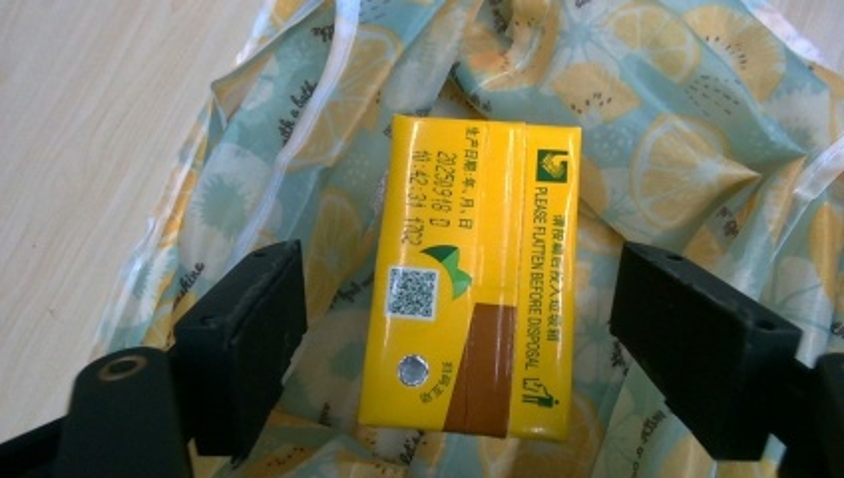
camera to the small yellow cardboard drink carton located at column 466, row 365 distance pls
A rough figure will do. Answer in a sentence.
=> The camera is 3 inches from the small yellow cardboard drink carton located at column 466, row 365.
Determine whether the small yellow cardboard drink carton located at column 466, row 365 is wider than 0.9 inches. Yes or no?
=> yes
